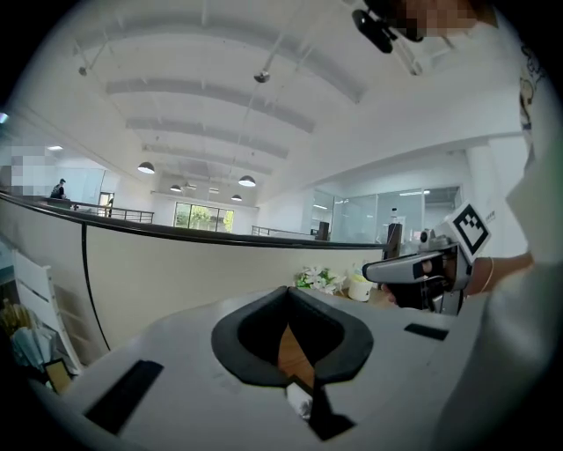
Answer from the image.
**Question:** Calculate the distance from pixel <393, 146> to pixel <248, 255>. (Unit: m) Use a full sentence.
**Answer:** In the real scene, pixel <393, 146> and pixel <248, 255> are separated by 2.16 m, point to point.

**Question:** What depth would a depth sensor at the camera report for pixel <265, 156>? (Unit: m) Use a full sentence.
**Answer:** Relative to the camera, pixel <265, 156> sits at a depth of 4.02 m.

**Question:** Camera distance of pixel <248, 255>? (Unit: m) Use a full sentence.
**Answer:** From the lens, pixel <248, 255> is about 0.48 m away.

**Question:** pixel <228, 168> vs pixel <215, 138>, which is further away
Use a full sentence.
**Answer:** Between pixel <228, 168> and pixel <215, 138>, the one lying at greater depth is pixel <228, 168>.

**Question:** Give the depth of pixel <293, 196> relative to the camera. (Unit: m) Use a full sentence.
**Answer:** In camera coordinates, pixel <293, 196> has a depth of 3.95 m.

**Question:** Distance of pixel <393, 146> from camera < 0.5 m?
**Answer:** No.

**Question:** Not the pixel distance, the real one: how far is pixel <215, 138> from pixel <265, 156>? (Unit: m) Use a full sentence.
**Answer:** The distance of pixel <215, 138> from pixel <265, 156> is about 1.61 m.

